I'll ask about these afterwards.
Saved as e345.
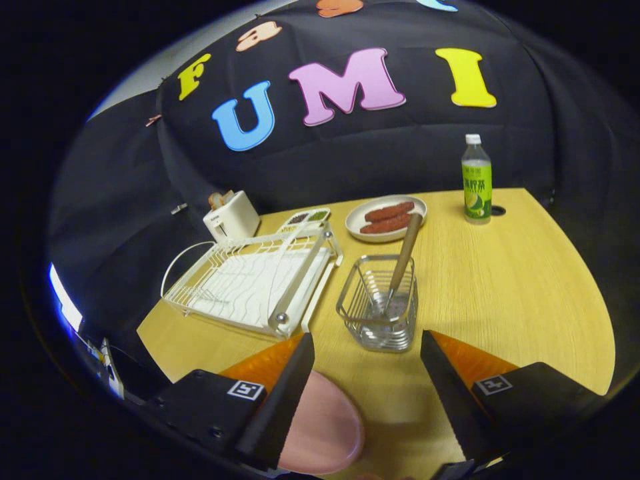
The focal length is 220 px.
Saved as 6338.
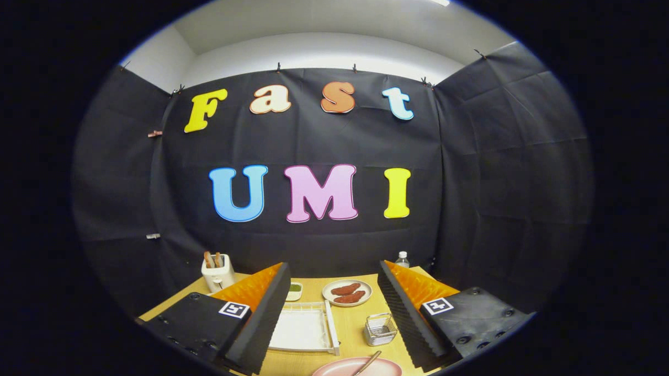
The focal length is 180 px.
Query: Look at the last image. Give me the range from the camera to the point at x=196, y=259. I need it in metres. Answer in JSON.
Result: {"result_m": 0.73}
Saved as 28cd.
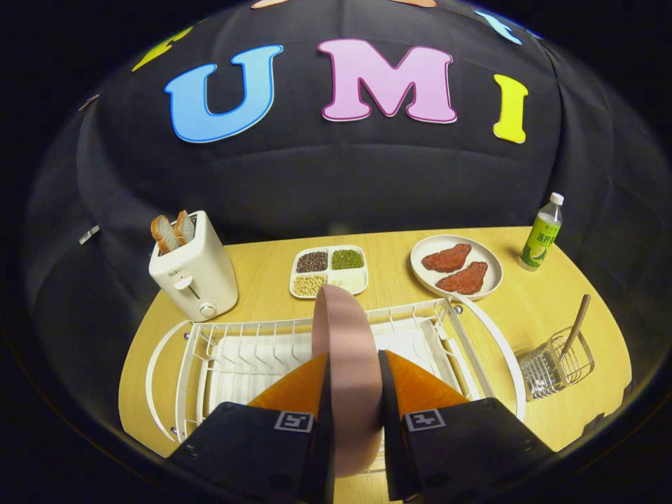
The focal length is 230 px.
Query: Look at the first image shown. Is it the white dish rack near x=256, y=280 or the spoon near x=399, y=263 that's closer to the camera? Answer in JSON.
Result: {"result": "spoon"}
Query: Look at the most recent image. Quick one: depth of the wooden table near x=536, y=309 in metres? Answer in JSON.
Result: {"result_m": 0.31}
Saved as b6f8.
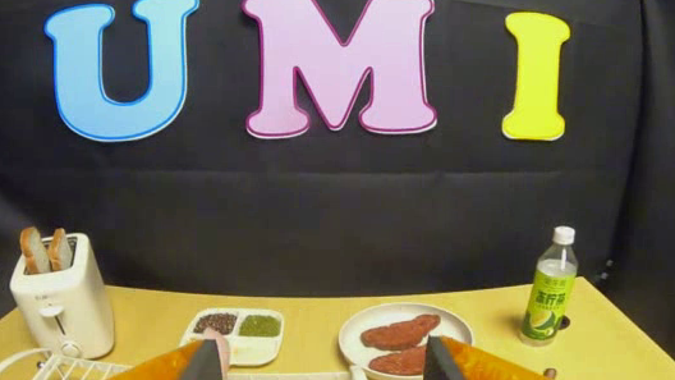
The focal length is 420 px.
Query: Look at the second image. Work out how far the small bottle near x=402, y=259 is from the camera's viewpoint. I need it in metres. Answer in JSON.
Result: {"result_m": 0.59}
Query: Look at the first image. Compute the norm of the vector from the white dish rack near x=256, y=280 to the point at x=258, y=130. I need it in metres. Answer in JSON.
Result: {"result_m": 0.63}
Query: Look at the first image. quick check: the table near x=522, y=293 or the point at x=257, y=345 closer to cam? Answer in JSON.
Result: {"result": "table near x=522, y=293"}
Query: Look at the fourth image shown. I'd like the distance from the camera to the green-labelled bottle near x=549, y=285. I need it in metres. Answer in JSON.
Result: {"result_m": 0.52}
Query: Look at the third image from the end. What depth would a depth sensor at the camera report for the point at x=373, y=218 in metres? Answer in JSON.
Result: {"result_m": 0.92}
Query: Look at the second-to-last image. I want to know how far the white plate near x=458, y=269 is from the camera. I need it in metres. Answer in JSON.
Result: {"result_m": 0.43}
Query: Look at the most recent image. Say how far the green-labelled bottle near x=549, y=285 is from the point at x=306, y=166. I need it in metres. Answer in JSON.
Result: {"result_m": 0.48}
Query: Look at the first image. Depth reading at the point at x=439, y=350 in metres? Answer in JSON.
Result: {"result_m": 0.10}
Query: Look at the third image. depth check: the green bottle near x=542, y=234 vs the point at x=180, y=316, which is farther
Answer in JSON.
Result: {"result": "point at x=180, y=316"}
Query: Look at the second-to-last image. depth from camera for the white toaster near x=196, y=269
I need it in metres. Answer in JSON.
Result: {"result_m": 0.32}
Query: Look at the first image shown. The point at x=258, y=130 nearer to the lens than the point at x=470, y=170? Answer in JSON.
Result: {"result": false}
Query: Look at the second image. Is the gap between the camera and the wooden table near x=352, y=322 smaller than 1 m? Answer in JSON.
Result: {"result": true}
